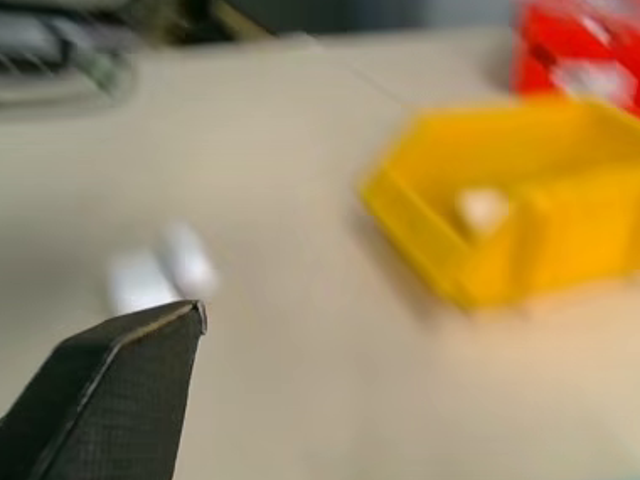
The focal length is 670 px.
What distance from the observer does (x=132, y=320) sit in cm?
9.1

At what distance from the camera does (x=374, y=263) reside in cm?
43.7

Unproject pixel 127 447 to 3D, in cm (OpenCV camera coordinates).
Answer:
(-2.1, 2.3, 7.3)

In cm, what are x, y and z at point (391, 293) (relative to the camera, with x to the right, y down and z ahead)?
(4.4, 3.3, 40.6)

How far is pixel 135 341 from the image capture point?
0.079 metres

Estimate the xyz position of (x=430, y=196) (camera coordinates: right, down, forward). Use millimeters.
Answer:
(76, -30, 453)

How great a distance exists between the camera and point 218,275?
16.61 inches

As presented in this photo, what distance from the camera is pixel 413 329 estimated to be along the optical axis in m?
0.375

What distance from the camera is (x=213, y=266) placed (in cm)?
42.9

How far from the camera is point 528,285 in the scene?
14.85 inches

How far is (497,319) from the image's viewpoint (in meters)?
0.383

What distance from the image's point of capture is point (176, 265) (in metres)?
0.424
